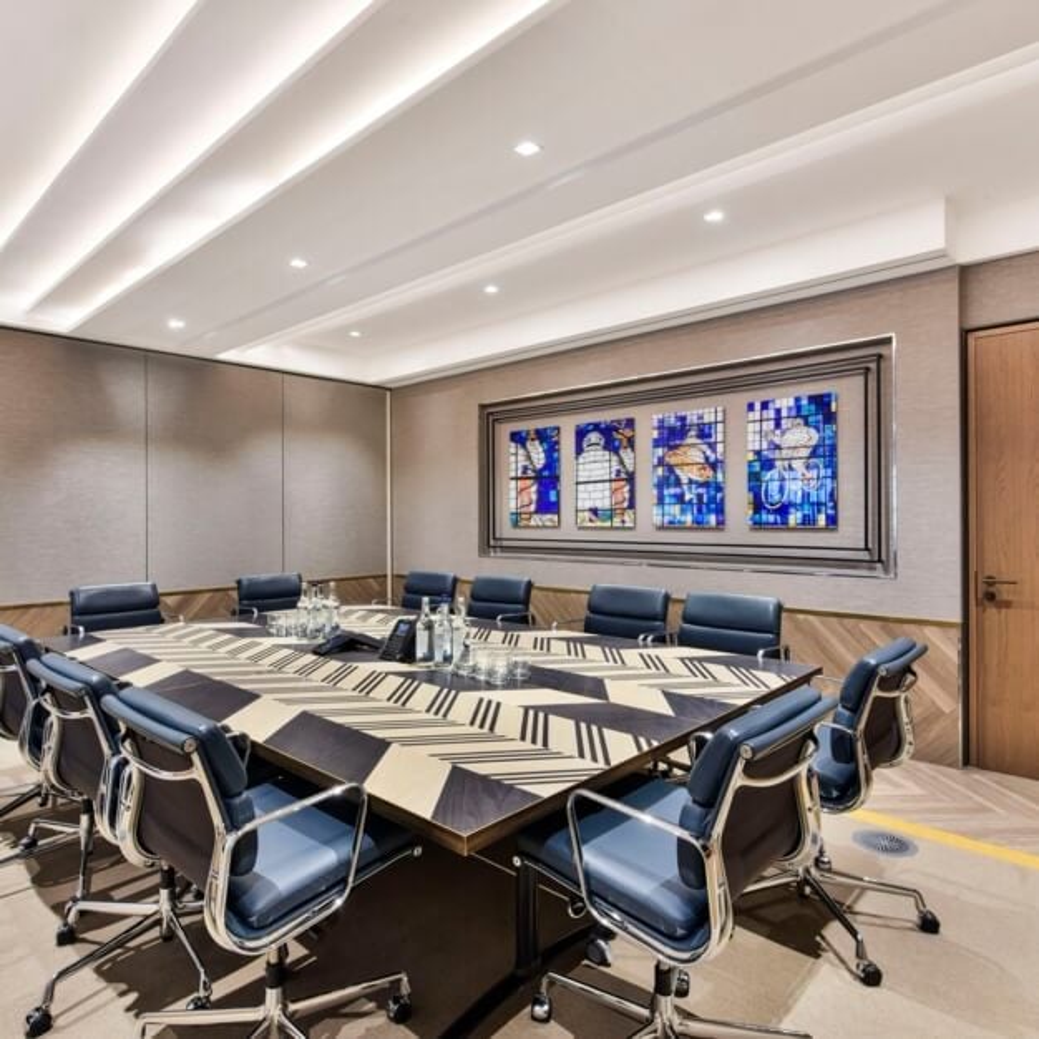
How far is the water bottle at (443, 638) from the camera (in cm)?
298.6
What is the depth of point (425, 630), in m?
3.049
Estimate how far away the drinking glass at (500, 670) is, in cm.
275.8
